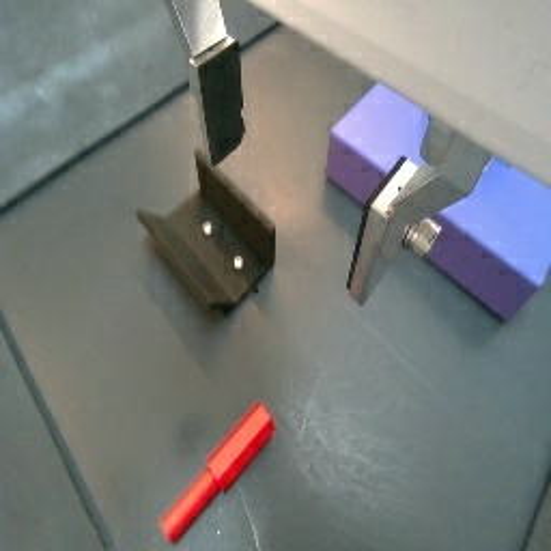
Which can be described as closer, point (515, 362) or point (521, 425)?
point (521, 425)

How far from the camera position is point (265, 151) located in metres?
0.444

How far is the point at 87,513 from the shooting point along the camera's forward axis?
257mm

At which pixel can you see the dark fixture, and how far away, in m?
(212, 242), 0.370 m

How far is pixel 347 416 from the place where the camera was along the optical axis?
29.6 centimetres

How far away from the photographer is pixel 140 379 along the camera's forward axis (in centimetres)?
30.8

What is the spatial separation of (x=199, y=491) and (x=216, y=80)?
0.715 ft

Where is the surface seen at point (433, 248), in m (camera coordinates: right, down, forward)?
(0.174, -0.021, 0.353)

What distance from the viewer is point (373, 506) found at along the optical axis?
0.869 ft

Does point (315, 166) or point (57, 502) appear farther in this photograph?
point (315, 166)

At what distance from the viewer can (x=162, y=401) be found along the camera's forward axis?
30.0cm

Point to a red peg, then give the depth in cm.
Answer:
(218, 474), 25.6 cm

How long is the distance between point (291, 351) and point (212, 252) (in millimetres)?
118

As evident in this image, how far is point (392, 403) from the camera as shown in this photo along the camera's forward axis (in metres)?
0.301

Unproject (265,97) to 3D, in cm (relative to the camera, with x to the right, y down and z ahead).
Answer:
(-0.5, -19.6, 49.4)

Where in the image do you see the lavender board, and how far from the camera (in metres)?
(496, 250), 0.307 metres

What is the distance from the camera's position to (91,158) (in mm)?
437

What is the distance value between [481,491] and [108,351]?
1.111ft

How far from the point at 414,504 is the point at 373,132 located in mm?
283

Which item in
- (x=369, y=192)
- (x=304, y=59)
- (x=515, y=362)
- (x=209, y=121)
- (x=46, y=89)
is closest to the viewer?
(x=209, y=121)
